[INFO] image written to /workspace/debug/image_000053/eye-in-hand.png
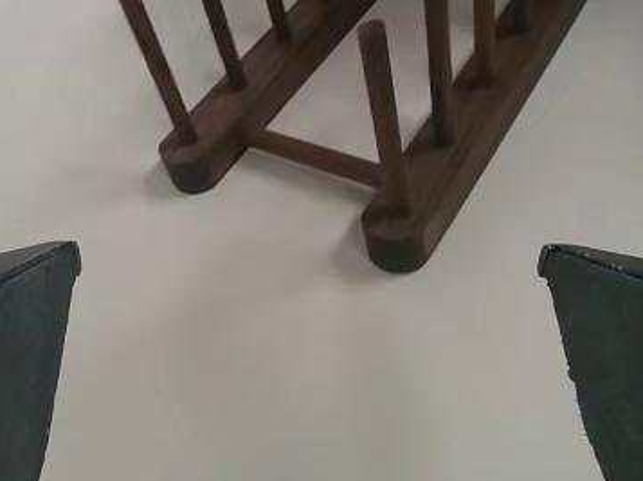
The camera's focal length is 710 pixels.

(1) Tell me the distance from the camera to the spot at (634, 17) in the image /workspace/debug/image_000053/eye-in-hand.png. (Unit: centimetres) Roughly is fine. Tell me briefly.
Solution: Depth: 29 centimeters.
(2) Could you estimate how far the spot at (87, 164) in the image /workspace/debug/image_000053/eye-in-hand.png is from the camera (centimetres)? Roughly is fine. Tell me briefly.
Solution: About 29 centimeters from the camera.
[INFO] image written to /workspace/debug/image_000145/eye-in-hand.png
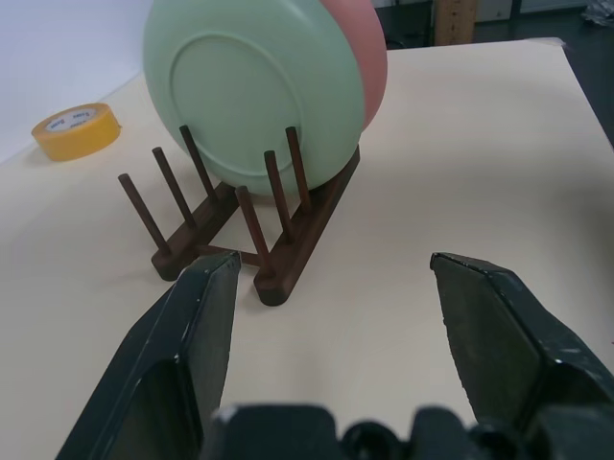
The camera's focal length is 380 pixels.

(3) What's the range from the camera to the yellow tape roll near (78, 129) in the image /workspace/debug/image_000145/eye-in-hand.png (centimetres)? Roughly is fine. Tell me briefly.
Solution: 48 centimeters, roughly.
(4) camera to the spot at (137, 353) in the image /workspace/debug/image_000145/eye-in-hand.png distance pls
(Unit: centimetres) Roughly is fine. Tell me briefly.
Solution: 6 centimeters from the camera.
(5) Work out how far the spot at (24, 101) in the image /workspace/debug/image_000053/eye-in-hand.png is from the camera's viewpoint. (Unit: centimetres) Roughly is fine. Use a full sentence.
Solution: The spot at (24, 101) in the image /workspace/debug/image_000053/eye-in-hand.png sits about 33 centimeters away.
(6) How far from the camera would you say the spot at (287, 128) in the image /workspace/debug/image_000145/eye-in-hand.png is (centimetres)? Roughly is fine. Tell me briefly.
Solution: Looks like 25 centimeters.
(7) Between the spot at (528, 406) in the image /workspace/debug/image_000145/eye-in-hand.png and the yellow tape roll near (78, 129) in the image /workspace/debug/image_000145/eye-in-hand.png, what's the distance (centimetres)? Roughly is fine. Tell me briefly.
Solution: 55 centimeters
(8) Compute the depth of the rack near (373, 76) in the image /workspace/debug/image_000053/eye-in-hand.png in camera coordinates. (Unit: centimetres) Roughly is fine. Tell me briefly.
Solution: It's 19 centimeters away.
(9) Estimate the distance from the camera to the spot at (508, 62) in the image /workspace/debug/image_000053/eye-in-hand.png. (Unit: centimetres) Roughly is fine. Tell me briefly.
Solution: About 26 centimeters from the camera.
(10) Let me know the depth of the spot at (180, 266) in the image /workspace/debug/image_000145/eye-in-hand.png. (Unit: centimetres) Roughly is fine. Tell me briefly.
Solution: Looks like 28 centimeters.
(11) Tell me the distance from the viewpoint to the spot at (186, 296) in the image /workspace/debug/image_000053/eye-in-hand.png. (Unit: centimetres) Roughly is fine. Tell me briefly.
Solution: Somewhere near 24 centimeters.
